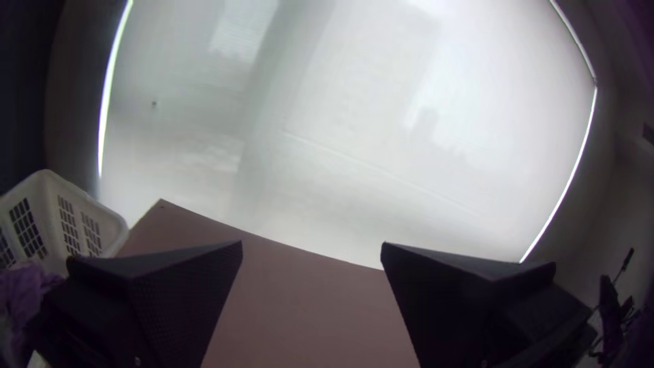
Note to self: check how much farther the point at <288, 63> is from the camera than the point at <387, 342>.
12.9 centimetres
Tell me the distance between the camera and the point at <343, 249>.
69.7 centimetres
Can you tell how far the point at <232, 148> is from the camera?
56.7 centimetres
Check: the point at <247, 272> nearer than 50 centimetres to camera? True or false?
True
